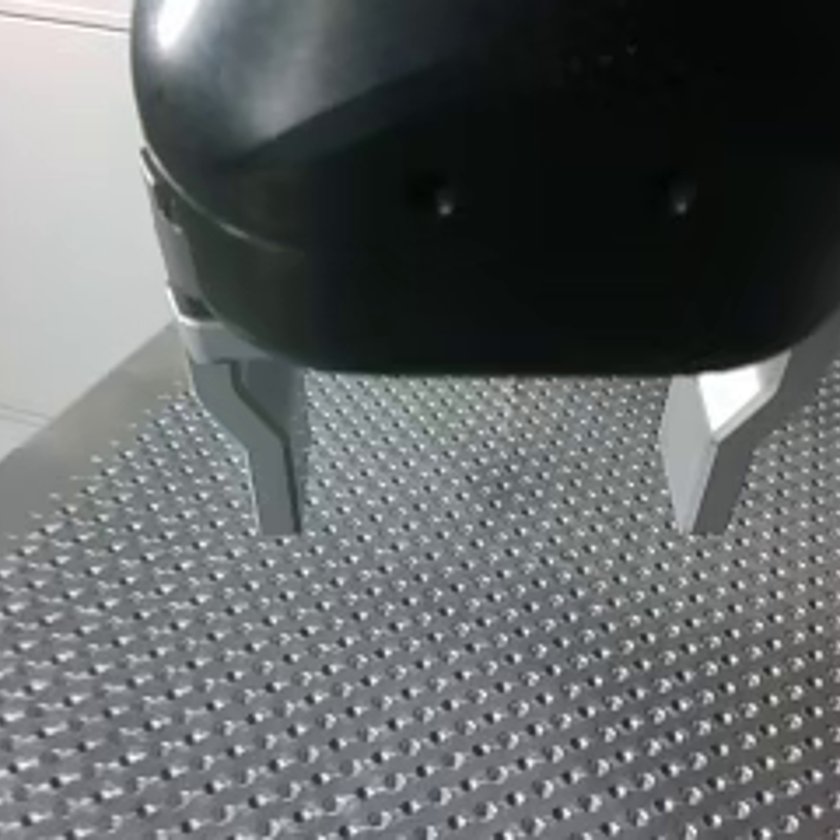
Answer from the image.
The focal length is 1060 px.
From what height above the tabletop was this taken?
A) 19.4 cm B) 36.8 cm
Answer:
B) 36.8 cm
